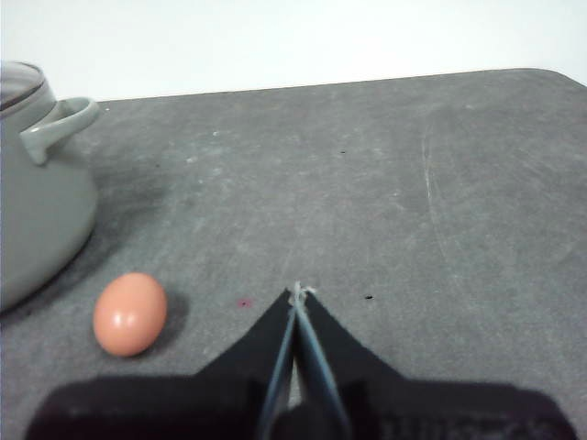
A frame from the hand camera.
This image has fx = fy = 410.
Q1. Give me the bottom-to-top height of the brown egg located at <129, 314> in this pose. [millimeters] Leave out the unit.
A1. 37

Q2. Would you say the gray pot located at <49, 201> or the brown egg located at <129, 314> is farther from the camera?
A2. gray pot

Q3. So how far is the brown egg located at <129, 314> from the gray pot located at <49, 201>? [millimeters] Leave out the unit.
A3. 118

